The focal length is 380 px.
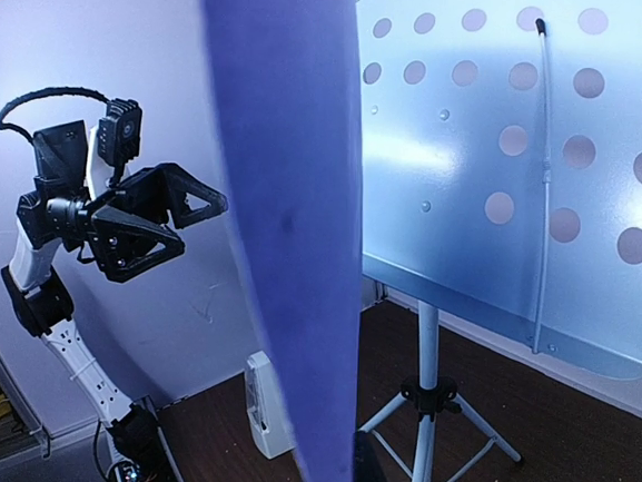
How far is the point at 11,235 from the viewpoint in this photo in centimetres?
57.2

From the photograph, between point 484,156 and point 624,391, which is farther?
point 624,391

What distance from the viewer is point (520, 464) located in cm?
49.9

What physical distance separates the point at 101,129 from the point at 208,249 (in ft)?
1.891

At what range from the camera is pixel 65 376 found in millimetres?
662

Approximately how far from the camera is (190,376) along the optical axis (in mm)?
856

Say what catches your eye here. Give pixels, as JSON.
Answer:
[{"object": "page", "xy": [289, 202]}]

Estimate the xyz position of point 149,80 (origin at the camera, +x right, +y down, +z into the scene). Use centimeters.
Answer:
(-34.7, -32.1, 66.1)

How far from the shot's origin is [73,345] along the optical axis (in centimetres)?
52.3

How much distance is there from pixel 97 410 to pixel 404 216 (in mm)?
593

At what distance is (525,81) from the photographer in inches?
7.68

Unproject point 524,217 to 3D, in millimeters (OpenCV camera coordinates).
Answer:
(119, -14, 199)

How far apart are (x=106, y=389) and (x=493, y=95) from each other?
670mm

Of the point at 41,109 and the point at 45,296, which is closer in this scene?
the point at 45,296

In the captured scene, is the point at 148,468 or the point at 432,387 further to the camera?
the point at 148,468

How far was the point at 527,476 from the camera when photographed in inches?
18.60

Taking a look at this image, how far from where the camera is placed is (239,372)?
91.6 centimetres

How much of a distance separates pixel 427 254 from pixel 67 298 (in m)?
0.585
